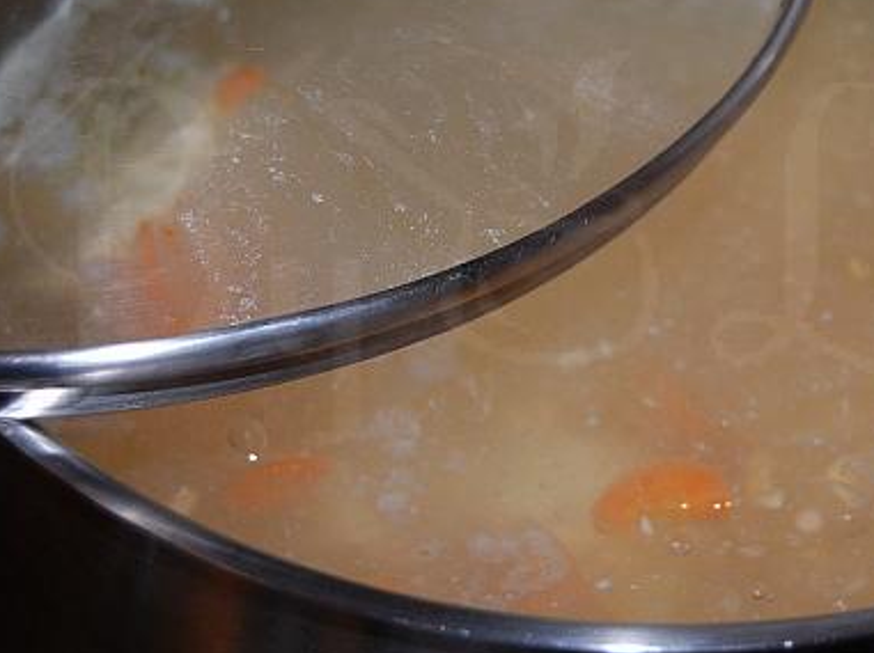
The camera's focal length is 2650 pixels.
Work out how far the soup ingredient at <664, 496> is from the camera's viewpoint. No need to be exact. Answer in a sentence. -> The soup ingredient at <664, 496> is at a depth of 0.53 m.
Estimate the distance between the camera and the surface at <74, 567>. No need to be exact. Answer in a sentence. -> The camera sees the surface at <74, 567> at a depth of 0.48 m.
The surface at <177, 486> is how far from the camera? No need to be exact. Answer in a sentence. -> The surface at <177, 486> lies at roughly 0.52 m from the camera.
